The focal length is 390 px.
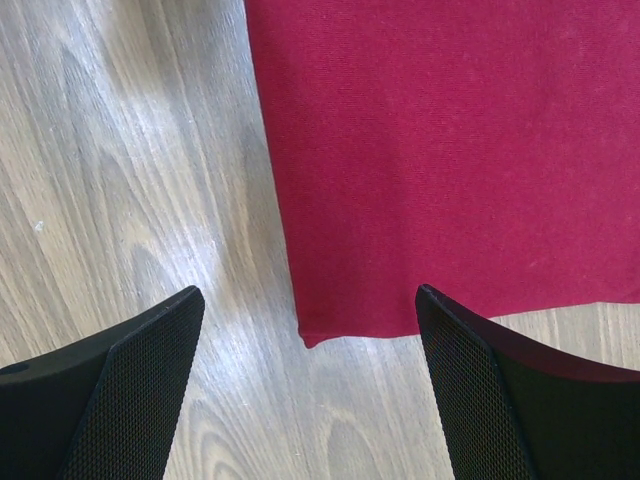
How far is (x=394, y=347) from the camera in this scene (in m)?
0.208

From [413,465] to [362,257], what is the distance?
131mm

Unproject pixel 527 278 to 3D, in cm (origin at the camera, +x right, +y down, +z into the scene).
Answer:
(10.4, 1.8, 19.8)

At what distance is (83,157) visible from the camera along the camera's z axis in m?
0.177

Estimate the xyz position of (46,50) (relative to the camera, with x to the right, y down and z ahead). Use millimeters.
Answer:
(-119, -82, 167)

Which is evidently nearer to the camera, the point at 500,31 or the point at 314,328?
the point at 500,31

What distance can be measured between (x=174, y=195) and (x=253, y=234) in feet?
0.134

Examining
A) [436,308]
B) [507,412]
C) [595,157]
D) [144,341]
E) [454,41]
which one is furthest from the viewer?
[595,157]

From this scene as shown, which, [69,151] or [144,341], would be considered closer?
[144,341]

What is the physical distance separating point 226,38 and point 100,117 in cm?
6.6

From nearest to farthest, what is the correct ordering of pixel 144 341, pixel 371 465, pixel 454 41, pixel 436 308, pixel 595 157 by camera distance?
pixel 144 341
pixel 436 308
pixel 454 41
pixel 595 157
pixel 371 465

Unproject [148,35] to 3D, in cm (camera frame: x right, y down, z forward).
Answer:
(-7.6, -9.0, 16.9)

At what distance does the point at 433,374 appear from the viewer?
0.129 meters

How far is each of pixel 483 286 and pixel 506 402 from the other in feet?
0.421

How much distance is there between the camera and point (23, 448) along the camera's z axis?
63 millimetres

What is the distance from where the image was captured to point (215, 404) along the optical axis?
0.680ft

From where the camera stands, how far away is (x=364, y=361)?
20.8cm

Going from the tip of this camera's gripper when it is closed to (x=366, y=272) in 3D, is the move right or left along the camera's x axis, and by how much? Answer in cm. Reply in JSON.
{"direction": "right", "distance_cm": 2.7}

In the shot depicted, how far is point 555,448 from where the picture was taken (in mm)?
62

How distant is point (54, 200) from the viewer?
18.0 cm

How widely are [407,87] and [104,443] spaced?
0.160m

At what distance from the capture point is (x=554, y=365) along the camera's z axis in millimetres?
74

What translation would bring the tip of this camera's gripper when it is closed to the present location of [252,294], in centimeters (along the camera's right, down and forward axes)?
(-2.9, 0.6, 4.7)

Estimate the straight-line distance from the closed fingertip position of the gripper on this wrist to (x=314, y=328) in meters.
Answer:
0.055

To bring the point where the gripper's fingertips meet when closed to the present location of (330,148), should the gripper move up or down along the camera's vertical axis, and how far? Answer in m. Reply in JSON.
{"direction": "up", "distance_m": 0.061}

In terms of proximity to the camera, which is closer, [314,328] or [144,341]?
[144,341]

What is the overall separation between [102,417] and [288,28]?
15.1 centimetres
